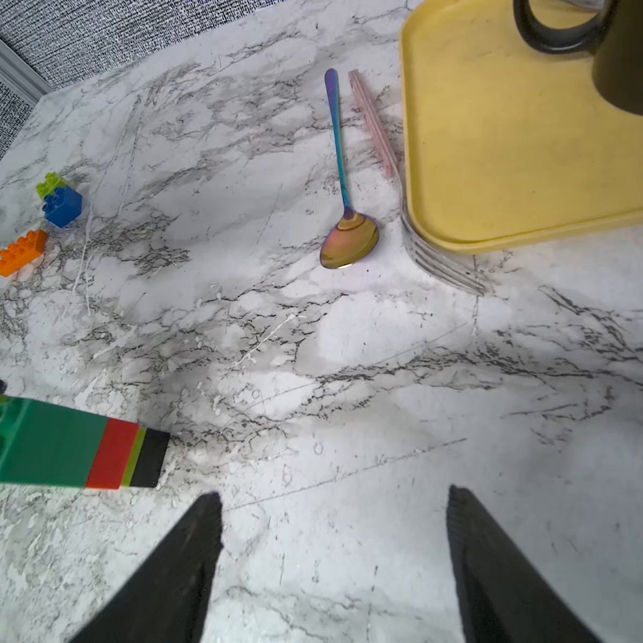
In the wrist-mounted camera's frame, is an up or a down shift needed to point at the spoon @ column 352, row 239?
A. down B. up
B. up
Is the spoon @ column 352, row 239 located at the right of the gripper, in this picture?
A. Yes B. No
A. Yes
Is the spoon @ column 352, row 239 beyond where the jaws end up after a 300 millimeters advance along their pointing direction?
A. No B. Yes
A. No
